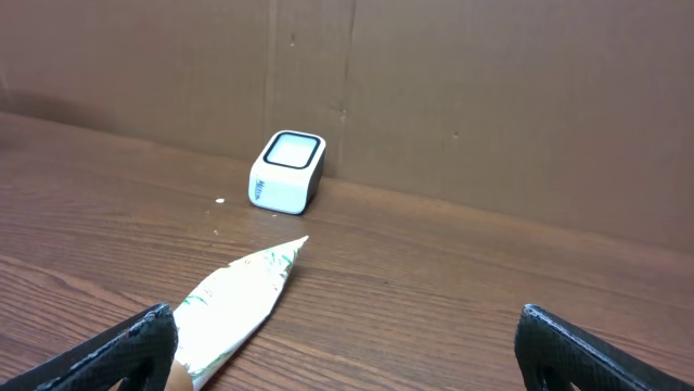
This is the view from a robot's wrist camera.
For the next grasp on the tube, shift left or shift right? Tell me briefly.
Left!
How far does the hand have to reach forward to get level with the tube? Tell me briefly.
0.15m ahead.
